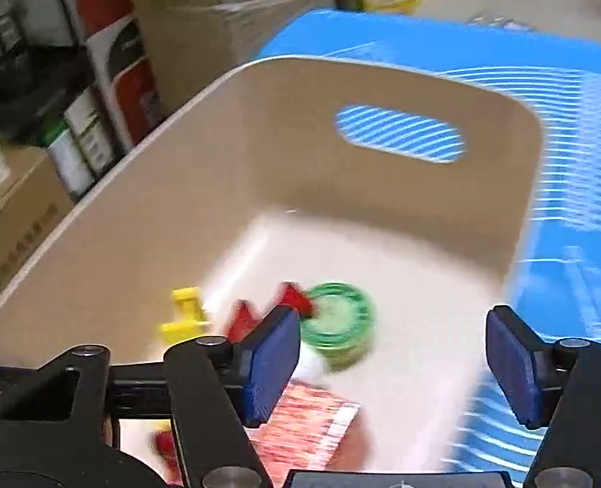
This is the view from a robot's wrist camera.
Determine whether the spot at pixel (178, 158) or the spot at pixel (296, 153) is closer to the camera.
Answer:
the spot at pixel (178, 158)
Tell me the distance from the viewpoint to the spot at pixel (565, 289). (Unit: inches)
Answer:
around 13.1 in
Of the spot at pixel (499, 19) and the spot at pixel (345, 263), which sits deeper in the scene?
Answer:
the spot at pixel (499, 19)
